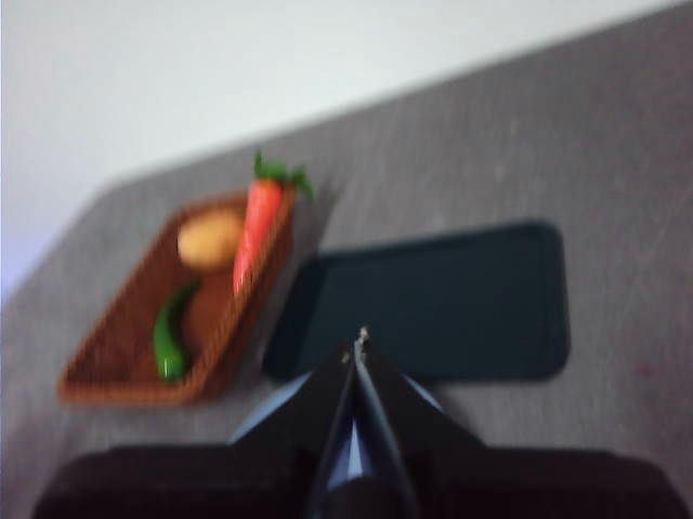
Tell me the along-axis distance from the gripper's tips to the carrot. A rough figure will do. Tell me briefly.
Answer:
43 cm.
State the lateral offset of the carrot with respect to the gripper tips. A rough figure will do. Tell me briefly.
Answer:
10 cm left, approximately.
